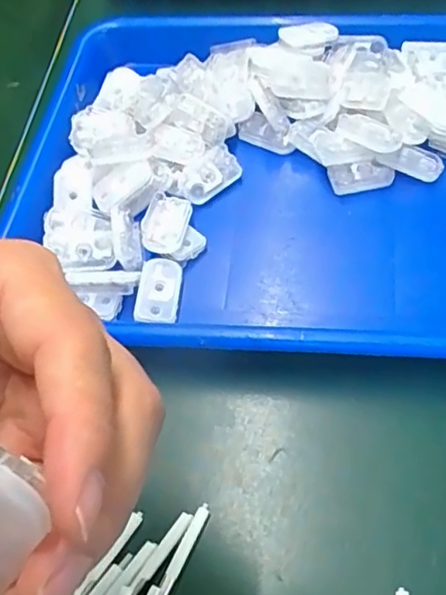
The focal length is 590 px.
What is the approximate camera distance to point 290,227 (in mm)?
328

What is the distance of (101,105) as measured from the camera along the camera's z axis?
381mm

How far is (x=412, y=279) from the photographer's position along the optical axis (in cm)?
30.1

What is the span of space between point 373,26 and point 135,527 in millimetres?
332

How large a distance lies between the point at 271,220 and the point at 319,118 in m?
0.07

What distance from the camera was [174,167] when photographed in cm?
34.9

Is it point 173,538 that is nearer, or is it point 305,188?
point 173,538

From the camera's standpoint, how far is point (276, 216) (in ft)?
1.10

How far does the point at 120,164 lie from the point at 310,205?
0.11m

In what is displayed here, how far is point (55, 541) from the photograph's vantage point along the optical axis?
0.12 metres

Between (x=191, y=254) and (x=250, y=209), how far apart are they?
4.7 cm

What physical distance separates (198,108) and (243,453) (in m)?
0.20

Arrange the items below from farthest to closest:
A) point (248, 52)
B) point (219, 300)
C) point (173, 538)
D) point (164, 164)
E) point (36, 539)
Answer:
point (248, 52) → point (164, 164) → point (219, 300) → point (173, 538) → point (36, 539)

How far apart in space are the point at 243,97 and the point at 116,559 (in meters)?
0.26

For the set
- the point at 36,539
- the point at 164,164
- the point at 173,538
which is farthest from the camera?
the point at 164,164

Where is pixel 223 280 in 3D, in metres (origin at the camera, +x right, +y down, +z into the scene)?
(0.001, -0.009, 0.321)

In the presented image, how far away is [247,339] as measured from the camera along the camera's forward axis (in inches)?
10.62

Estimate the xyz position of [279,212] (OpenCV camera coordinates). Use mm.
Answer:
(33, -48, 336)

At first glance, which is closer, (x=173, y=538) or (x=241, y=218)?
(x=173, y=538)

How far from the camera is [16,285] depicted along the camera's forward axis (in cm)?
14.7

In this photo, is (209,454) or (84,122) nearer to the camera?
(209,454)

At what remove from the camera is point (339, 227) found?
0.32m

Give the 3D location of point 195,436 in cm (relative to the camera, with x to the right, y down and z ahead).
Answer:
(-1.2, 6.5, 27.8)
